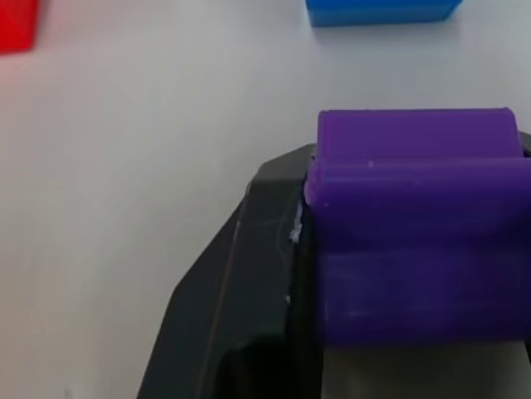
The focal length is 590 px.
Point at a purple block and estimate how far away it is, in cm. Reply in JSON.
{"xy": [429, 199], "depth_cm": 7.0}
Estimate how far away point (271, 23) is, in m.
0.135
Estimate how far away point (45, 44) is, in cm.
13.0
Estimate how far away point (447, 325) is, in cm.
7.0
